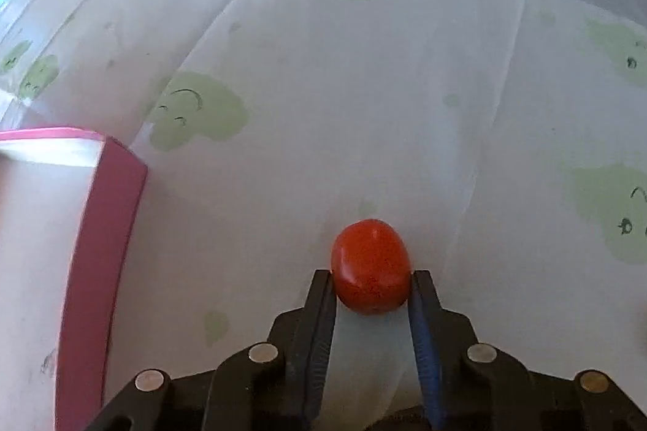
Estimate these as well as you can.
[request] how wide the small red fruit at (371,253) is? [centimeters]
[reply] roughly 2.5cm
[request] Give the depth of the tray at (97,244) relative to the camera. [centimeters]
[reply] The depth is 12.4cm.
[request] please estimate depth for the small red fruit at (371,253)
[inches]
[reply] Depth: 4.6in.
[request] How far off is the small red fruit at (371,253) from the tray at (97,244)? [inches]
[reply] About 4.5in, straight-line.
